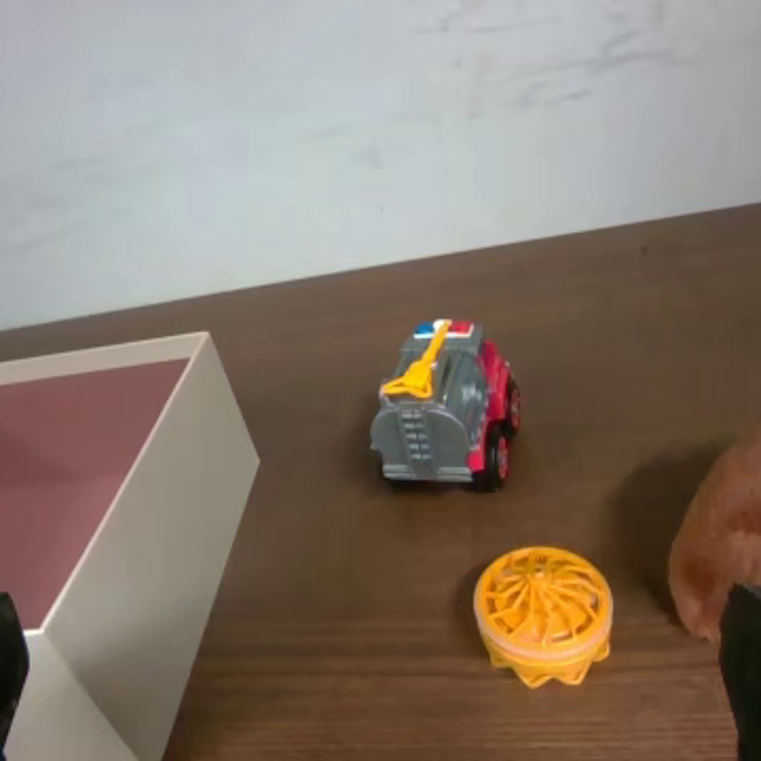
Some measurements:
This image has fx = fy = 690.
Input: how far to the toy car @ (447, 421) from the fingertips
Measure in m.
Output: 0.223
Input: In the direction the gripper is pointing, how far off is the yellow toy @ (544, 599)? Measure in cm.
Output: 13.2
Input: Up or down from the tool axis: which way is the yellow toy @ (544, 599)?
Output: down
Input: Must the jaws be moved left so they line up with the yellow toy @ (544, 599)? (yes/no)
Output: no
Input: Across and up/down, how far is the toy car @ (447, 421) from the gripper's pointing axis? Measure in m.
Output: 0.041 right / 0.077 down
